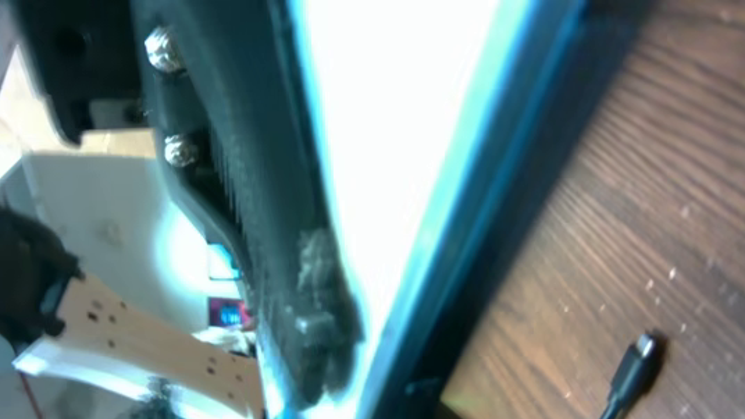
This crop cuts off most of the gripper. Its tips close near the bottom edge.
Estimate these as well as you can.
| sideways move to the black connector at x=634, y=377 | 5.0 inches to the right. |
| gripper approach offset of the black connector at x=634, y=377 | 2.6 inches. |
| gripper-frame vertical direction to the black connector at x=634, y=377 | Down. |
